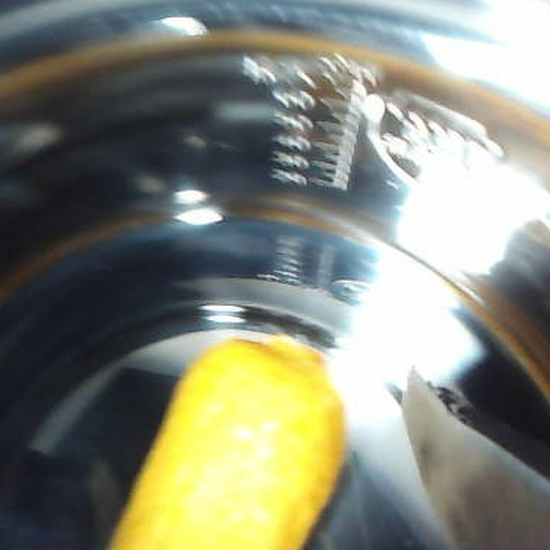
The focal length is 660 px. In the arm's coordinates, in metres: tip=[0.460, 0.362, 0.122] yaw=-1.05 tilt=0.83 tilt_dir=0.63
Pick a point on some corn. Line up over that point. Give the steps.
Corn: at (236, 471)
Where the gripper would land: (189, 415)
Gap right in the picture ≈ 0.011 m
Gap up in the picture ≈ -0.020 m
Picture right, in the arm's axes = (cos(yaw), sin(yaw)) = (cos(-1.05), sin(-1.05)) = (0.498, -0.867)
Picture up, in the arm's axes = (-sin(yaw), cos(yaw)) = (0.867, 0.498)
Move = gap right * picture right + gap up * picture up = 0.011 * (0.498, -0.867) + (-0.020) * (0.867, 0.498) = (-0.012, -0.019) m
Goal = tip + move = (0.460, 0.362) + (-0.012, -0.019) = (0.448, 0.343) m
Distance to move = sqrt((-0.012)^2 + (-0.019)^2) = 0.022 m
Lined up already (within 0.02 m)? 0.022 >= 0.02, so no
